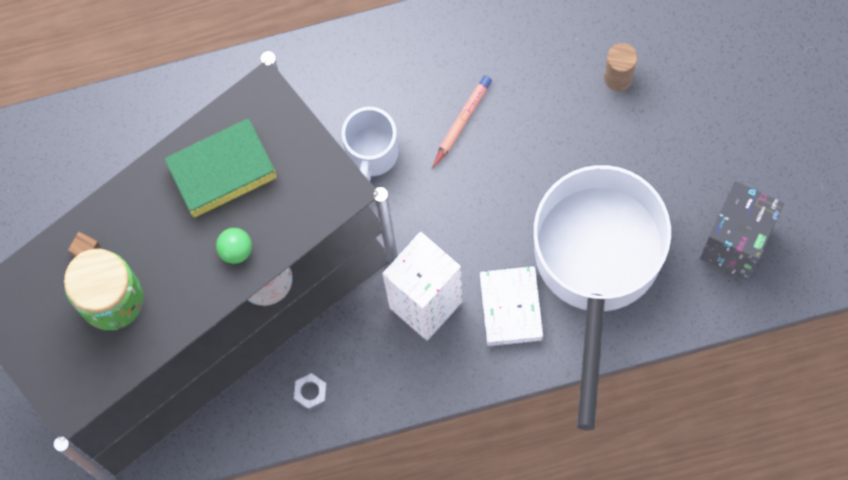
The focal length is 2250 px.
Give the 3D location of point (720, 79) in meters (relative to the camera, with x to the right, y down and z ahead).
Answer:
(0.388, -0.210, 2.940)

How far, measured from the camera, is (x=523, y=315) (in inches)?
112.10

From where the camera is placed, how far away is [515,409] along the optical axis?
3729 mm

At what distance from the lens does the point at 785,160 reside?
291.3 cm

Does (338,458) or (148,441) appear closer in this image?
(148,441)

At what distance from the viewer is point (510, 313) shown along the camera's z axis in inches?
112.14

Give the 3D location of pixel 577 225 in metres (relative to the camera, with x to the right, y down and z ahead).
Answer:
(0.198, -0.019, 2.897)

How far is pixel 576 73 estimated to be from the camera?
2.95 metres

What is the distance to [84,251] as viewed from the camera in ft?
8.32

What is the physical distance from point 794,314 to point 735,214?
0.600ft

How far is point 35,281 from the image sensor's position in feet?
8.38

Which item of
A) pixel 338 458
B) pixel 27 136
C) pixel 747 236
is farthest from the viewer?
pixel 338 458

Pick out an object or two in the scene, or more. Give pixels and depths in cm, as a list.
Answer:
- cube [82, 244]: 253.8 cm

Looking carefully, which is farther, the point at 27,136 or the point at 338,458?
the point at 338,458

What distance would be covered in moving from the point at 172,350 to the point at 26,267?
0.640 ft

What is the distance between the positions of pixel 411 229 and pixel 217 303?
0.43 metres

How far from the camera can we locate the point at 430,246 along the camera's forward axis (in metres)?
2.68

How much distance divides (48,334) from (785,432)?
5.134ft
